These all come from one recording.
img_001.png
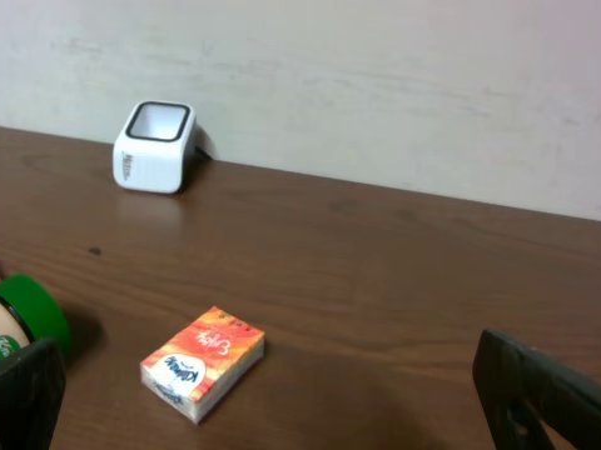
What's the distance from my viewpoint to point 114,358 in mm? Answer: Approximately 283 mm.
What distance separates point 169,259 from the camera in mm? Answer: Approximately 392 mm.
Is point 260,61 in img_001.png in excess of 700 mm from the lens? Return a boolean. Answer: False
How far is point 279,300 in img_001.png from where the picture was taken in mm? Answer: Approximately 363 mm.
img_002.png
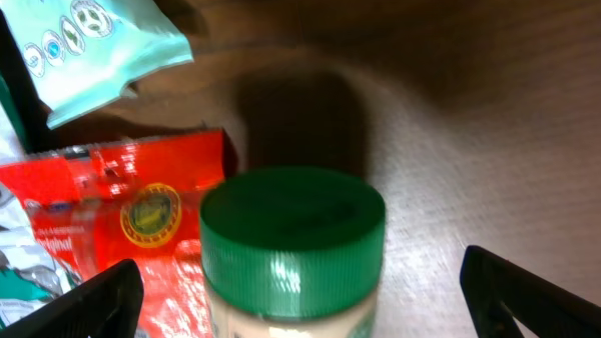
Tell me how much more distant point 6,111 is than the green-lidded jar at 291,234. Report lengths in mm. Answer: Approximately 54 mm.
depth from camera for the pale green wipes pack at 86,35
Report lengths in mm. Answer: Approximately 115 mm.
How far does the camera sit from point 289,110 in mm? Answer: Approximately 141 mm.
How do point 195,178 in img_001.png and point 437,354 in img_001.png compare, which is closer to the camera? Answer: Point 437,354 in img_001.png.
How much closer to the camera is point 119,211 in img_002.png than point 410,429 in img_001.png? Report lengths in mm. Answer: 126 mm.
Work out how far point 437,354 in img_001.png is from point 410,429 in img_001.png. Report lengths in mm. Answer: Approximately 80 mm.
